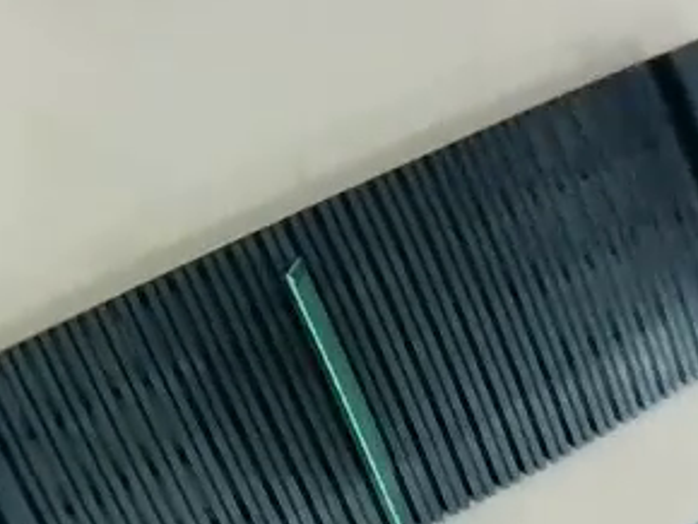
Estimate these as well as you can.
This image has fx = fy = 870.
Relative to the camera, the surface at <499, 150> sits at a depth of 445 mm.
The camera is separated from the surface at <398, 234> by 434 mm.
The surface at <545, 265> sits 450 mm from the camera.
The distance from the surface at <220, 520> to the surface at <398, 234> is 169 mm.
